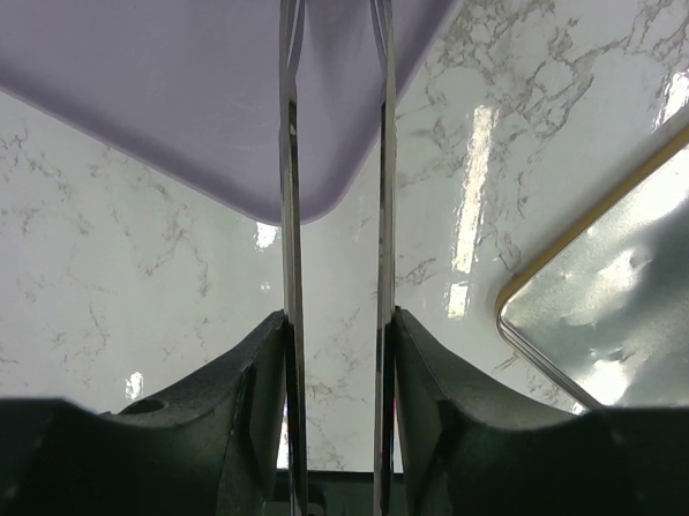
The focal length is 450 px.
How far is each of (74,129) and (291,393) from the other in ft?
0.584

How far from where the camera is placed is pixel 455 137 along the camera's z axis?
22.0 cm

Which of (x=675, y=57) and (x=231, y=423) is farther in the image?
(x=675, y=57)

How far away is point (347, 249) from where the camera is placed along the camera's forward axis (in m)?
0.244

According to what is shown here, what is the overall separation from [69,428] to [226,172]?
200mm

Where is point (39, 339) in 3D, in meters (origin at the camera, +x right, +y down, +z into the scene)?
(-0.184, 0.049, 0.269)

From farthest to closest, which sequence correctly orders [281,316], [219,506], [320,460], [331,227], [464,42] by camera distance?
[320,460] → [331,227] → [464,42] → [281,316] → [219,506]

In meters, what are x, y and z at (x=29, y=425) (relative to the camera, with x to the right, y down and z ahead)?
(-0.024, 0.013, 0.033)

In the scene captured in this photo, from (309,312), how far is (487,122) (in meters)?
0.137

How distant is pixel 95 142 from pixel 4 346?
0.487 ft

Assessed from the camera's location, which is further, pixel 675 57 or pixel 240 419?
pixel 675 57

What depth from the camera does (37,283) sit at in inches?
9.98

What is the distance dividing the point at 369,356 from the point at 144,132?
17.3 cm

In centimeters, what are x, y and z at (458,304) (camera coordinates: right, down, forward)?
(6.5, 2.6, 25.7)

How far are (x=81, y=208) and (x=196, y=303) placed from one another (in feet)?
0.255

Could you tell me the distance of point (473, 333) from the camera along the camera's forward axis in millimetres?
265

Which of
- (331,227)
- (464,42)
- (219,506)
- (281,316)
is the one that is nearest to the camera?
(219,506)

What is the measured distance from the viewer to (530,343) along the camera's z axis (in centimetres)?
26.7

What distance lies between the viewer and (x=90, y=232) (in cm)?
24.1

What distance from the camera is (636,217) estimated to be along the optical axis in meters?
0.234

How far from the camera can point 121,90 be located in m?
0.209

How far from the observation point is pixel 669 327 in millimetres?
261

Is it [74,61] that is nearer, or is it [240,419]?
[240,419]
